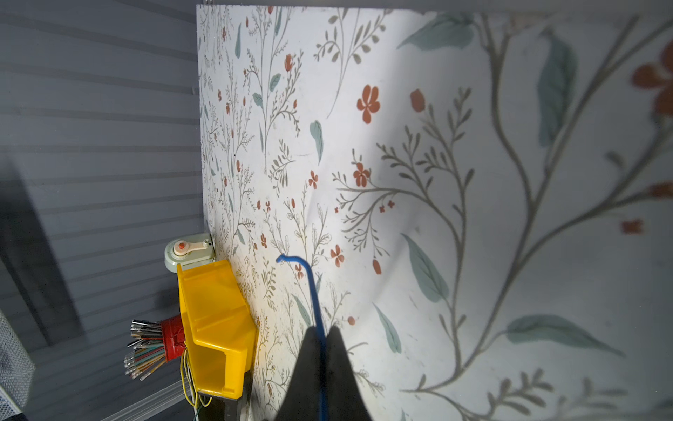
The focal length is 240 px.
Give me the depth of the point at (373, 45). Round it.
Answer:
12 cm
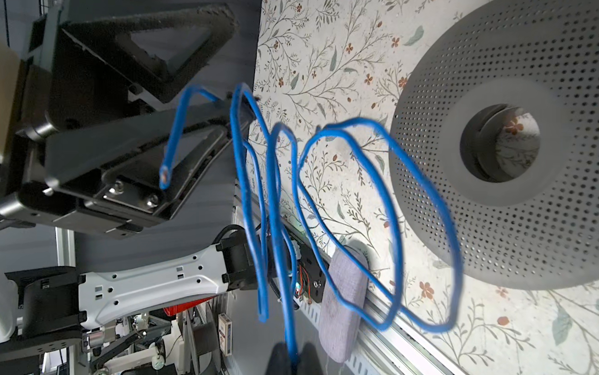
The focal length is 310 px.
Give me the depth of the point at (391, 355). Round it.
Answer:
40 cm
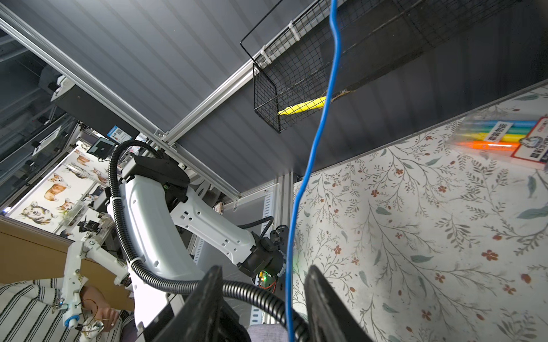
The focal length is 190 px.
Give me the depth of the point at (450, 252). Round it.
Answer:
34 cm
